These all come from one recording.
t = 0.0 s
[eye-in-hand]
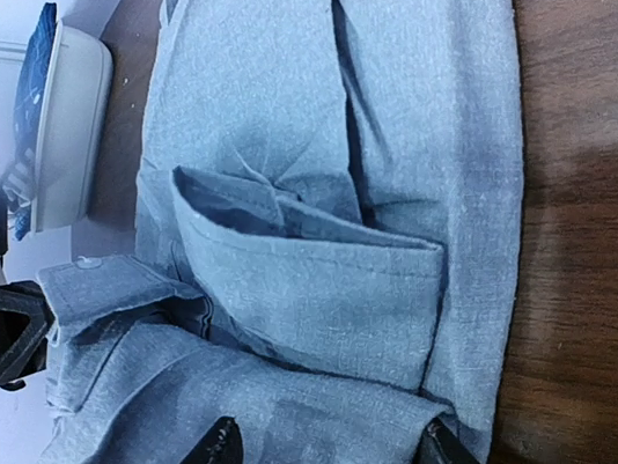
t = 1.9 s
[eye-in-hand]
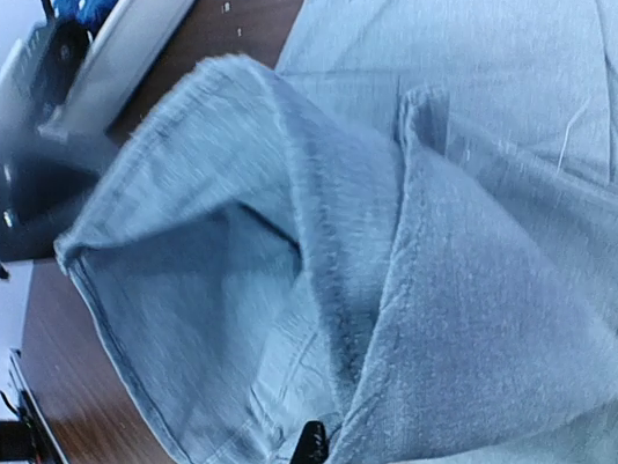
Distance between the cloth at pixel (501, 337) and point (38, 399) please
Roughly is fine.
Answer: That's roughly 23 inches.
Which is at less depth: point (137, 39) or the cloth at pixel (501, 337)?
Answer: That would be the cloth at pixel (501, 337).
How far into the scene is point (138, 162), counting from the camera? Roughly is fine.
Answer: 5 inches from the camera.
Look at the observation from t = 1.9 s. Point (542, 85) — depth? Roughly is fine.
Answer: The depth is 5 inches.
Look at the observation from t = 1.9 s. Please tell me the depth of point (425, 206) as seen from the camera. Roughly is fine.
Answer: It's 4 inches away.
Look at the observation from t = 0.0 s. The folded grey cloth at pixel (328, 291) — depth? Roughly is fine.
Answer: Somewhere near 4 inches.
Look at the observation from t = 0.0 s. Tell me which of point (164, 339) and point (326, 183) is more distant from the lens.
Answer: Farther: point (164, 339)
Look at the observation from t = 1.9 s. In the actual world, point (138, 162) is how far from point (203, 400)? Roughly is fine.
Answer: I get 4 inches.
